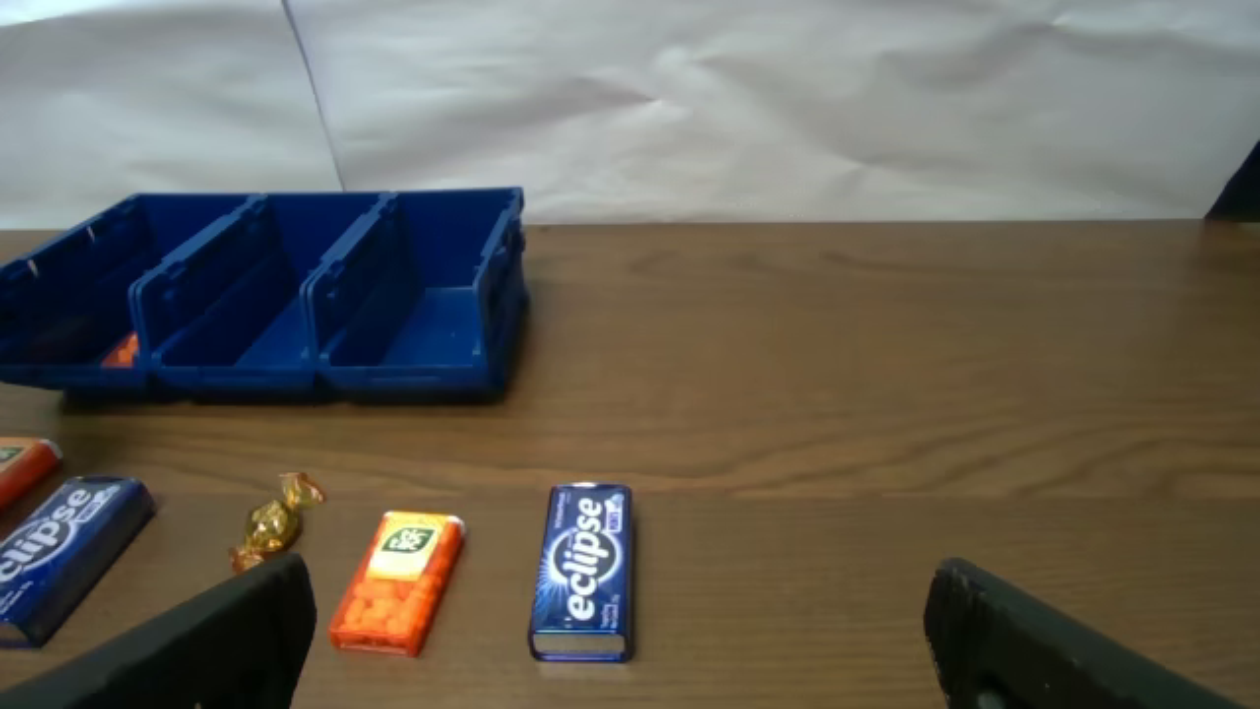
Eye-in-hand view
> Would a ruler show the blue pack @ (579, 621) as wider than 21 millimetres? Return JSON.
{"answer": true}
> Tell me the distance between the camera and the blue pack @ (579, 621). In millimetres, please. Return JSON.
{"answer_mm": 249}
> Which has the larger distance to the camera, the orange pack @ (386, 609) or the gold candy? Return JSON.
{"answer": "gold candy"}
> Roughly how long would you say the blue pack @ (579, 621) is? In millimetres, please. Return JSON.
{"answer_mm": 77}
